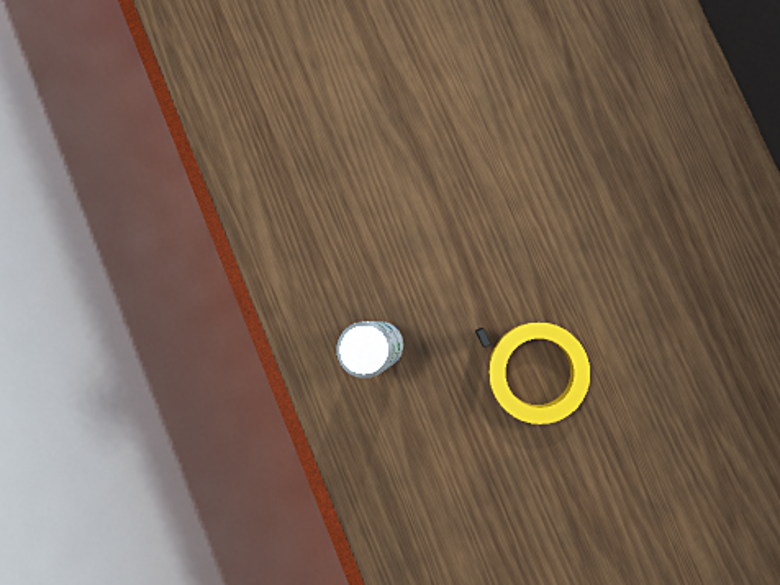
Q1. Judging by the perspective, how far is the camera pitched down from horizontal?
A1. 84 deg

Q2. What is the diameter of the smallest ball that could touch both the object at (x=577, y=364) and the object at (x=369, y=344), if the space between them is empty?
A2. 99 mm

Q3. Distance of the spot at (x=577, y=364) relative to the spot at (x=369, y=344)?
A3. 243 mm

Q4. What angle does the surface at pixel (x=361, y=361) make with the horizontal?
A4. 0 deg

